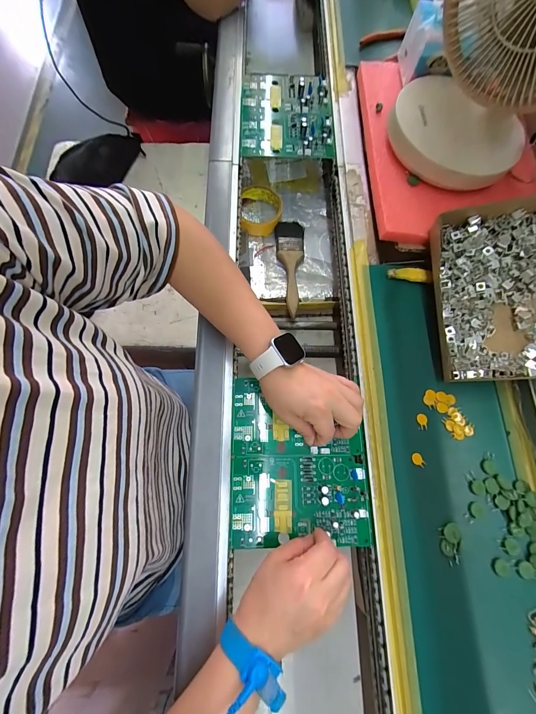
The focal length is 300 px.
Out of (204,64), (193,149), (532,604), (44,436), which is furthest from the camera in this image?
(193,149)

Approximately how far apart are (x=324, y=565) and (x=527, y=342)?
351mm

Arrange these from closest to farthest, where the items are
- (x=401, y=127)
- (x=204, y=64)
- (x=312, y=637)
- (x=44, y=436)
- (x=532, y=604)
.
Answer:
1. (x=44, y=436)
2. (x=312, y=637)
3. (x=532, y=604)
4. (x=401, y=127)
5. (x=204, y=64)

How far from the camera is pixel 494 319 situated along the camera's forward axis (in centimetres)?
37.9

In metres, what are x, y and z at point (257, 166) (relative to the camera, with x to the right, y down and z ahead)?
(-0.021, -0.379, 0.595)

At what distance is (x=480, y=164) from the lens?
0.462 meters

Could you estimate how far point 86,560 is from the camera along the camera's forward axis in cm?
20.8

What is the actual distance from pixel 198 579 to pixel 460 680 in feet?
0.932

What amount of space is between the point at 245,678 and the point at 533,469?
37.4 centimetres

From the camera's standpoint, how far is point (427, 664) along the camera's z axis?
12.18 inches

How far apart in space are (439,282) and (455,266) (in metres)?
0.031

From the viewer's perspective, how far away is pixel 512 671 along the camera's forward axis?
30.4 cm

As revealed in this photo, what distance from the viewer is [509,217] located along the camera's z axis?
38.3cm

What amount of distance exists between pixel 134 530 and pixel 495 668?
388 mm

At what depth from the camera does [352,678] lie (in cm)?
38.0

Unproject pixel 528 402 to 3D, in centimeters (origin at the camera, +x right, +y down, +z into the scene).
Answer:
(32.7, 5.7, 37.6)

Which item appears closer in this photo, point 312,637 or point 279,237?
point 312,637

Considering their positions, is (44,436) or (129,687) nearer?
(44,436)

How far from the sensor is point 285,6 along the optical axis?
699 millimetres

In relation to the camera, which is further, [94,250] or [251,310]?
[251,310]

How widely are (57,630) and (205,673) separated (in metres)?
0.139

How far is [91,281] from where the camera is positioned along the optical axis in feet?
0.878

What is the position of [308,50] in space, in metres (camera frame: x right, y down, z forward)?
(0.098, -0.735, 0.719)
